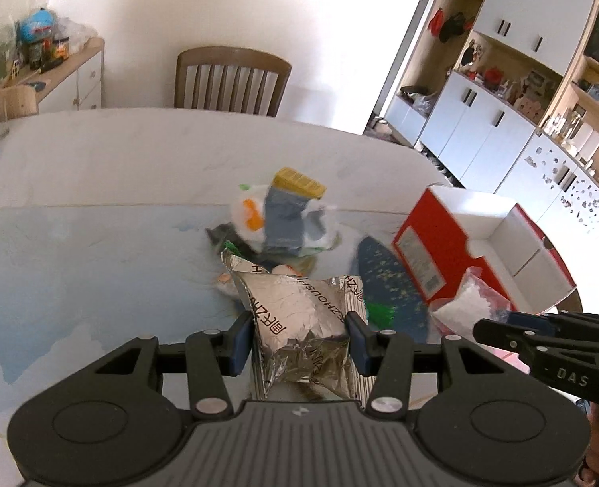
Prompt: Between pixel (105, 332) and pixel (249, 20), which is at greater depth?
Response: Pixel (249, 20).

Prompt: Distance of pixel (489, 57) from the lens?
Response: 193.6cm.

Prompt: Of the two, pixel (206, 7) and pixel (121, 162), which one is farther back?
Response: Pixel (206, 7).

